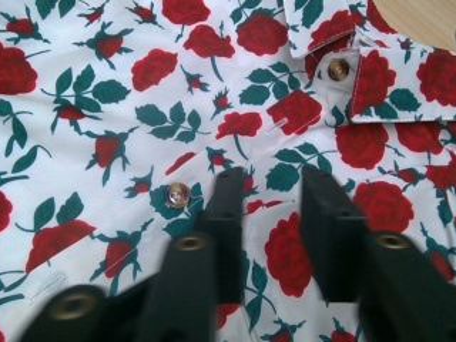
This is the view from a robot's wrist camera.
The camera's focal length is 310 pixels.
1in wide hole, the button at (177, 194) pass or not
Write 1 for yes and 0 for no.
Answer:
1
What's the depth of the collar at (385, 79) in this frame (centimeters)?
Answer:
That's 17.7cm.
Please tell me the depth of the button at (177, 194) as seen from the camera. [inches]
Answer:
It's about 6.3in away.
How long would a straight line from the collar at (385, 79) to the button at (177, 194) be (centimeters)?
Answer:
Close to 13.3cm.
